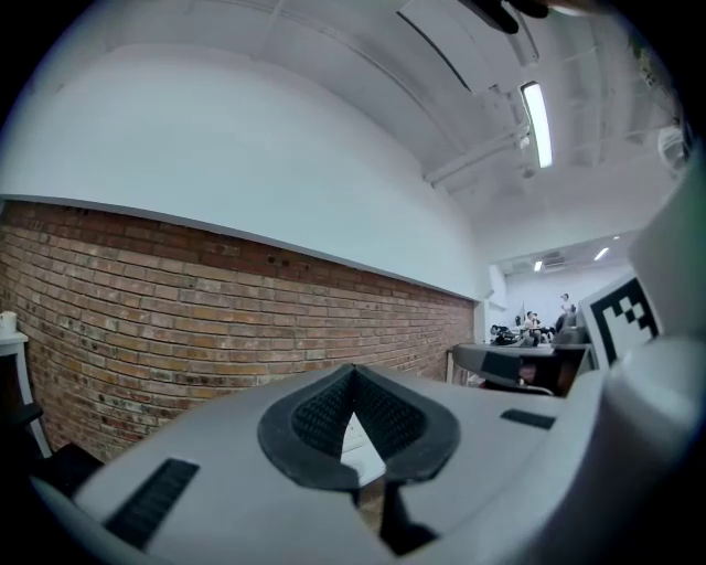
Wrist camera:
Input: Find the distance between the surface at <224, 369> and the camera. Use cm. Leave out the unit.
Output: 57.7
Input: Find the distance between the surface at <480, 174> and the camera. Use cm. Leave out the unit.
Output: 202.5
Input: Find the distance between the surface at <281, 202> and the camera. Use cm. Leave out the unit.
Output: 71.1
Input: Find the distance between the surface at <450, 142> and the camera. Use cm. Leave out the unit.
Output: 160.6
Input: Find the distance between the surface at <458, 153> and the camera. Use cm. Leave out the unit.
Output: 173.6
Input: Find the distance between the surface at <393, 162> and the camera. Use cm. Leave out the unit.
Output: 142.4
